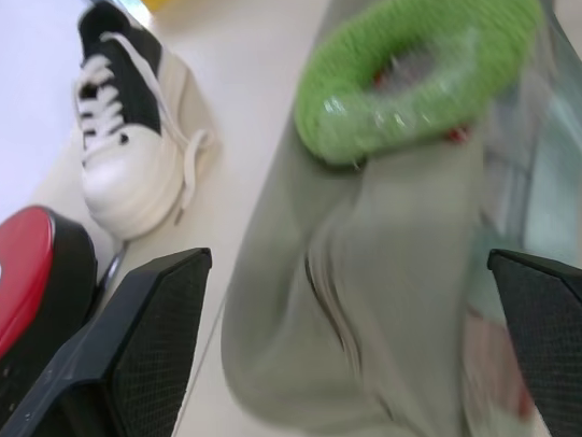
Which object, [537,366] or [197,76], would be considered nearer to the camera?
[537,366]

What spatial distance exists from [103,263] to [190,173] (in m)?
0.121

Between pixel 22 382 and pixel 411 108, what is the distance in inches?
13.40

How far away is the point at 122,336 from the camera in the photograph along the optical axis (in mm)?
63

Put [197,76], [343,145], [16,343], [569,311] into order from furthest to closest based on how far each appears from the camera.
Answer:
[197,76], [16,343], [343,145], [569,311]

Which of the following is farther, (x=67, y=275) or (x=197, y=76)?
(x=197, y=76)

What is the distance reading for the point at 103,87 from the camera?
1.315 feet

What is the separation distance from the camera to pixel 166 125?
0.415m

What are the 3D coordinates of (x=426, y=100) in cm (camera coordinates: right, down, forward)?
(3.8, -3.3, 11.9)

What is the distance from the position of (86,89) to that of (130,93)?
0.146ft

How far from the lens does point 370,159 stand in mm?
131

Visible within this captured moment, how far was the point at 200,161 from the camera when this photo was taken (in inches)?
16.32

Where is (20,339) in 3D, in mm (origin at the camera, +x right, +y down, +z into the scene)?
(-199, 90, 316)

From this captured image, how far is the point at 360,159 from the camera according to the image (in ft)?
0.442

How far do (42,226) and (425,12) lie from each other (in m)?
0.353

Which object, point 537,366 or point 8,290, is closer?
point 537,366

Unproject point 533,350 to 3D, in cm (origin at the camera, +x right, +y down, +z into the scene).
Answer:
(4.9, 2.7, 8.1)

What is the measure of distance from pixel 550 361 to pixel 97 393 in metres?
0.077

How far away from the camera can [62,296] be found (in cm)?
34.0

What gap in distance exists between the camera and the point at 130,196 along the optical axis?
0.376 meters

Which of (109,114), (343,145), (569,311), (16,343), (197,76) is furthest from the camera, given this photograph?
(197,76)

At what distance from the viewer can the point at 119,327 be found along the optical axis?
65 millimetres

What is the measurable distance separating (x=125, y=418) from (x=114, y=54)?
416 mm
